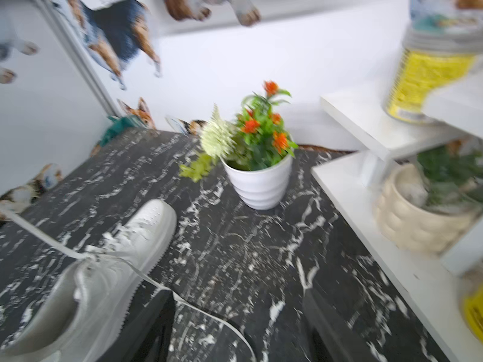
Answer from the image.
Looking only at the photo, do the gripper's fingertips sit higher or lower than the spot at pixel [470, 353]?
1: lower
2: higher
2
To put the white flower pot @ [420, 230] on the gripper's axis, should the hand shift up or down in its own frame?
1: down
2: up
1
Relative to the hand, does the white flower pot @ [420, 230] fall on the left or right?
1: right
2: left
1
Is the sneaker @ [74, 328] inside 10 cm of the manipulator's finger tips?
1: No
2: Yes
1
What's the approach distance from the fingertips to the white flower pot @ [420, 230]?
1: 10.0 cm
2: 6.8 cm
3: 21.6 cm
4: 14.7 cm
4
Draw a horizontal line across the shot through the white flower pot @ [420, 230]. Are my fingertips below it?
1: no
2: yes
2
